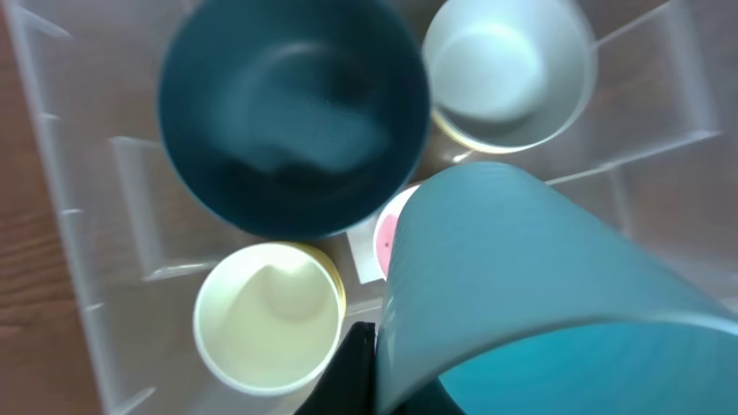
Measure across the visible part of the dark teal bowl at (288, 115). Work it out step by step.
Real size ≈ 16.1 cm
Opposite edges: (158, 119), (428, 119)
Size in the image = 428 - 158 = 270 px
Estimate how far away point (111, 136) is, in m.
0.324
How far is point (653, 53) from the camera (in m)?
0.325
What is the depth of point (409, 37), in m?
0.221
